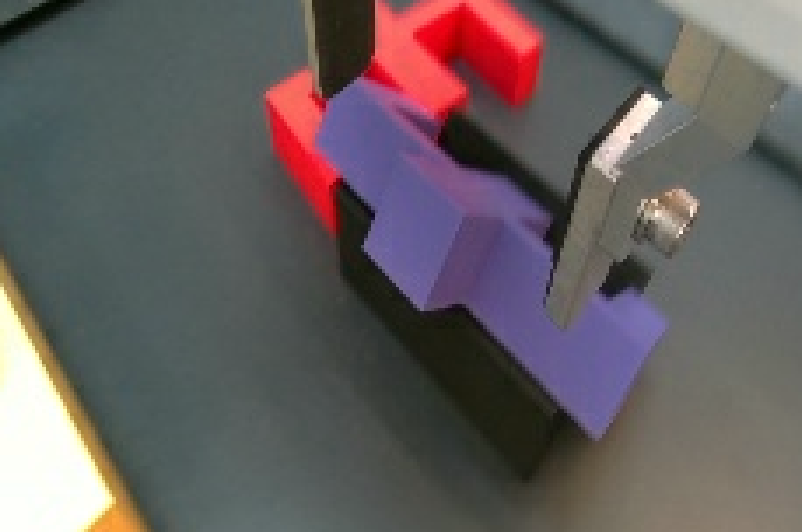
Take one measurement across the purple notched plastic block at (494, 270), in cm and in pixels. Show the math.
Physical size ≈ 15.2 cm
Edges: (324, 133), (632, 382)
Size in the image = √((632 - 324)² + (382 - 133)²) = 396 px
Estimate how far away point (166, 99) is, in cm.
34.6
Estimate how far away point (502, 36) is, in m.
0.337
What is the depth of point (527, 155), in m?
0.332
